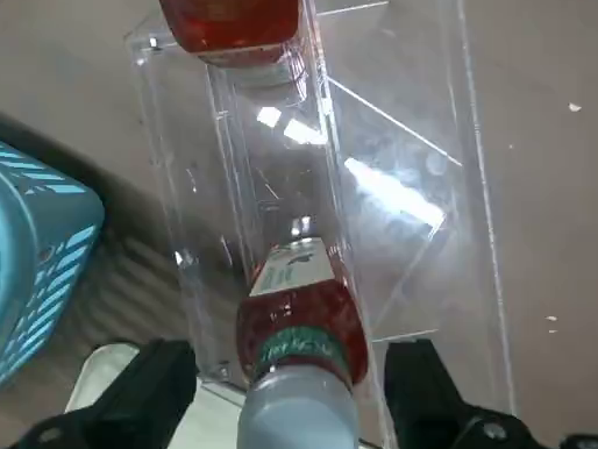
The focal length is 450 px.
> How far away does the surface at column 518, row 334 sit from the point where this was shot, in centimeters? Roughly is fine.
42 cm.
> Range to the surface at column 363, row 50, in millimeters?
387 mm.
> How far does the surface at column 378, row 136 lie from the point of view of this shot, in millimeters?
398 mm.
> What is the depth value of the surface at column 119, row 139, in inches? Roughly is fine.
16 in.
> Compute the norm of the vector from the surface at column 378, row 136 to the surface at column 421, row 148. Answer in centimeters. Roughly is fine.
4 cm.
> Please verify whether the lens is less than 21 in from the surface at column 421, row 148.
Yes.
